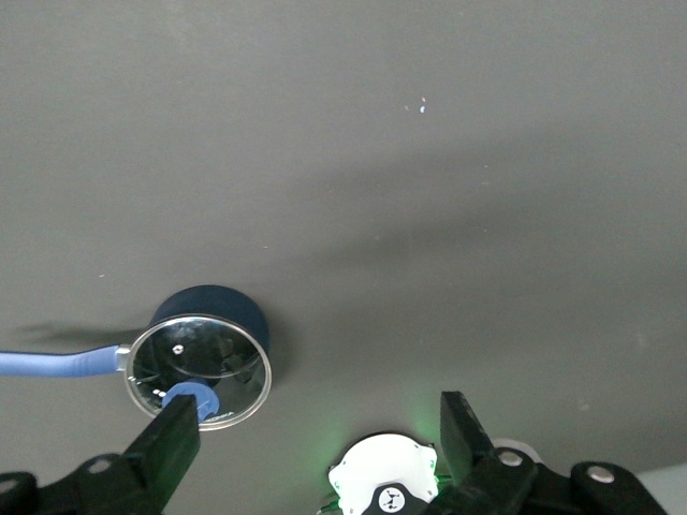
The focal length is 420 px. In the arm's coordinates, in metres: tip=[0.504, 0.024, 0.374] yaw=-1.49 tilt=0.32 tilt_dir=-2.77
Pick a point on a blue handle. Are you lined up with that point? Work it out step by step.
Blue handle: at (97, 362)
Spot straight below the gripper: (308, 196)
Gap right in the picture ≈ -0.267 m
Gap up in the picture ≈ -0.177 m
Picture right, in the arm's axes = (cos(yaw), sin(yaw)) = (cos(-1.49), sin(-1.49)) = (0.081, -0.997)
Picture up, in the arm's axes = (-sin(yaw), cos(yaw)) = (0.997, 0.081)
Move = gap right · picture right + gap up · picture up = -0.267 · (0.081, -0.997) + (-0.177) · (0.997, 0.081) = (-0.198, 0.252) m
Target = tip + move = (0.504, 0.024) + (-0.198, 0.252) = (0.306, 0.276) m
Length of the move = √((-0.198)² + 0.252²) = 0.320 m
Lined up (within 0.02 m)? 0.320 ≥ 0.02, so no
